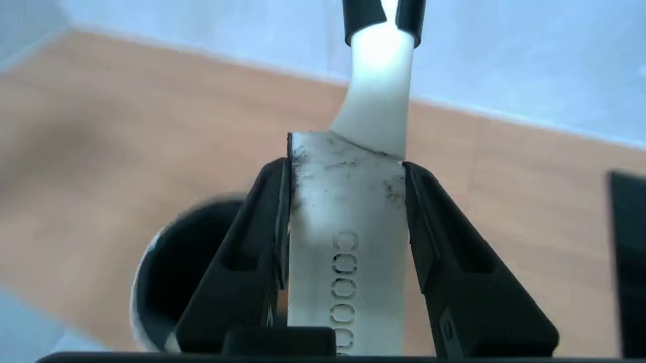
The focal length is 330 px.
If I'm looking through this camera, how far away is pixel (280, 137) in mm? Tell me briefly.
Judging by eye, pixel (280, 137) is 626 millimeters from the camera.

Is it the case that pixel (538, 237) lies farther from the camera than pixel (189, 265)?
Yes.

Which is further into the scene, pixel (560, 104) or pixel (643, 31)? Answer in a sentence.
Measured from the camera, the farther of pixel (560, 104) and pixel (643, 31) is pixel (560, 104).

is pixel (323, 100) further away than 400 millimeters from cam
Yes.

